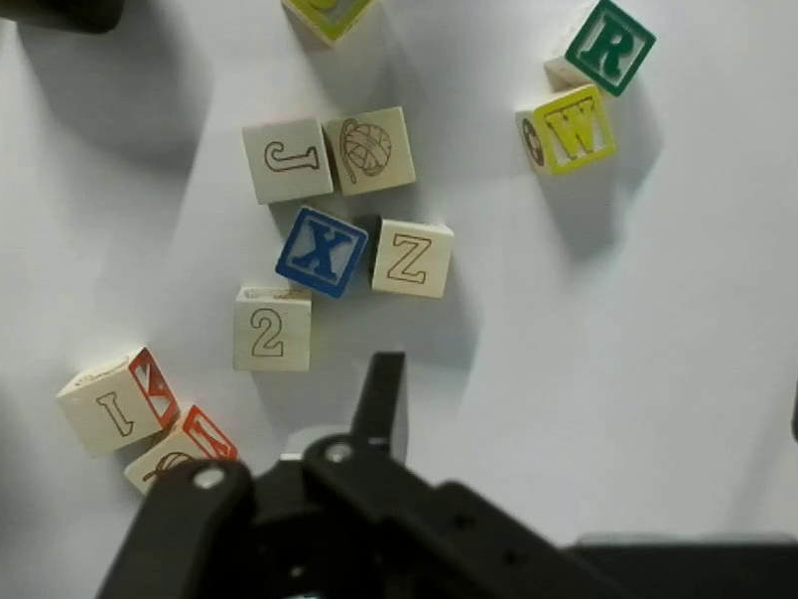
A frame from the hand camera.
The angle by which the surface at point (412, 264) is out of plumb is 89 deg.
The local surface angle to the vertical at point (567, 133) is 87 deg.
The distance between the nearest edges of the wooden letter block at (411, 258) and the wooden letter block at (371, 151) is 1.3 centimeters.
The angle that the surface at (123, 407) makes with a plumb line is 90 deg.
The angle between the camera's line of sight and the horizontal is 76 deg.
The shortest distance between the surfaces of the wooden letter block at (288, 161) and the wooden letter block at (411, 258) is 2.4 centimeters.
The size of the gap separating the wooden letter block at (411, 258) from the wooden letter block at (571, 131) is 4.6 centimeters.
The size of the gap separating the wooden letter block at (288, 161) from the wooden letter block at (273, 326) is 3.7 centimeters.
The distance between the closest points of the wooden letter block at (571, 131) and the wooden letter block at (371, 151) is 5.0 centimeters.
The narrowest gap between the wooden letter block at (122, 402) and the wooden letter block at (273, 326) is 3.4 centimeters.
